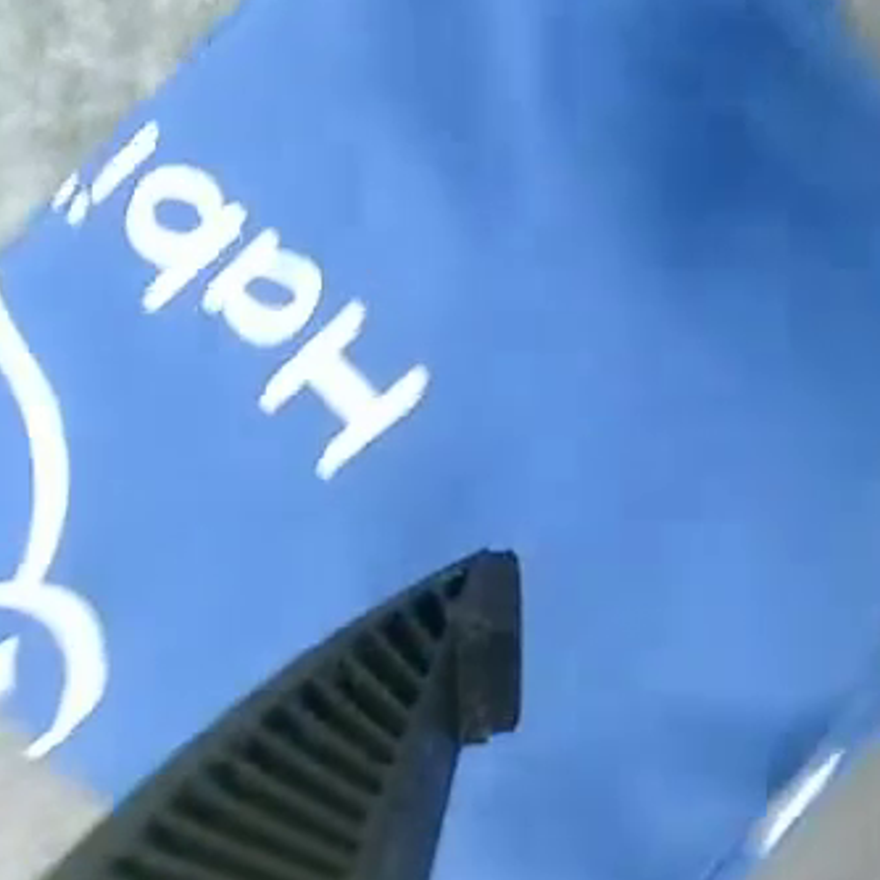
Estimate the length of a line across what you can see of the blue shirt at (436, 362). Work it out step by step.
Actual size ≈ 15.7 cm
Endpoints: (156, 93), (843, 755)
Size in pixels = √((843 − 156)² + (755 − 93)²) = 954 px
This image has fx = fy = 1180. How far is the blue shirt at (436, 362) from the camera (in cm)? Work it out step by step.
Depth = focal length × actual size ÷ size in pixels = 1180 × 15.7 ÷ 954 = 19.4 cm
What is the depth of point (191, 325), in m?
0.20
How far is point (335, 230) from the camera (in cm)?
19.1
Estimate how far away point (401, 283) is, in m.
0.19
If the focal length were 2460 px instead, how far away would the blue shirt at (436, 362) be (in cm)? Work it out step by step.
Depth = focal length × actual size ÷ size in pixels = 2460 × 15.7 ÷ 954 = 40.5 cm
